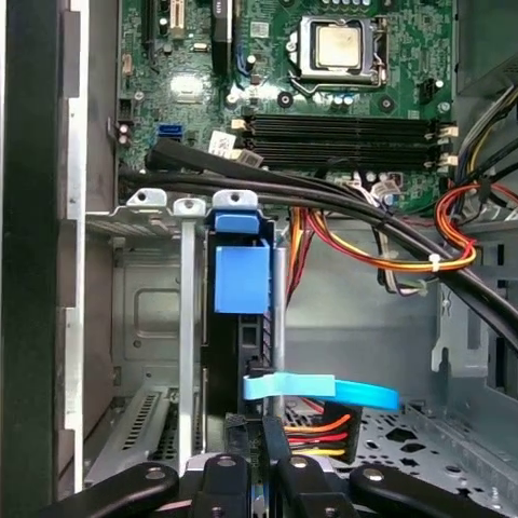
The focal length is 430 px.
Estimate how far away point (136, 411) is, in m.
0.264
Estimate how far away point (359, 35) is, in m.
0.308
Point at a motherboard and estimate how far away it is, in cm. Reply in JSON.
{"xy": [332, 89], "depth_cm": 31.0}
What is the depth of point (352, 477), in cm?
10.4
